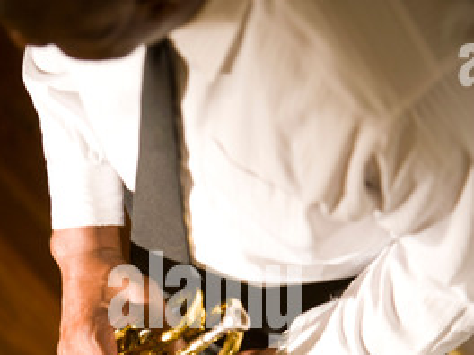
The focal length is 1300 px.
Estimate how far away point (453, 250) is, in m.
1.489
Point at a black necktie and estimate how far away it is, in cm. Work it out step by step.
Pixel: (158, 162)
Edges: (158, 43), (167, 257)
Apparent size = √((167 − 158)² + (257 − 43)²) = 214 px
Actual size ≈ 26.5 cm
Distance = focal length × actual size ÷ apparent size = 1300 × 26.5 ÷ 214 = 161.0 cm
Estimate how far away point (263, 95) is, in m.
1.435
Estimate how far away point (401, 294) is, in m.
1.599
